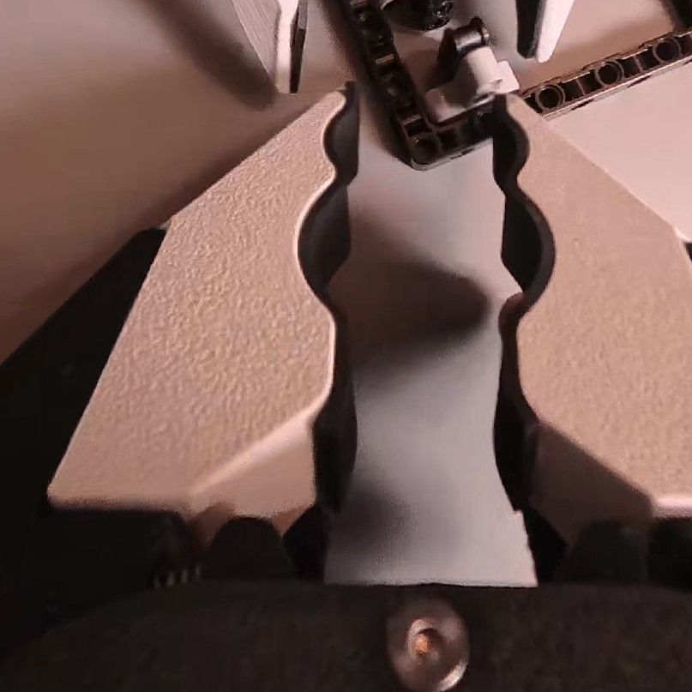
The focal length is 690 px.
- The point at (291, 135) — depth (cm)? Reply in plain English.
- The camera is 11.2cm from the point at (291, 135).
- Checking: how far is the point at (620, 620) from my camera right now (cm)? Reply in plain English.
- I'd estimate 5.6cm.
- How far is the point at (132, 628) from me, looking through this camera (cm)? Reply in plain English.
- I'd say 6.0cm.
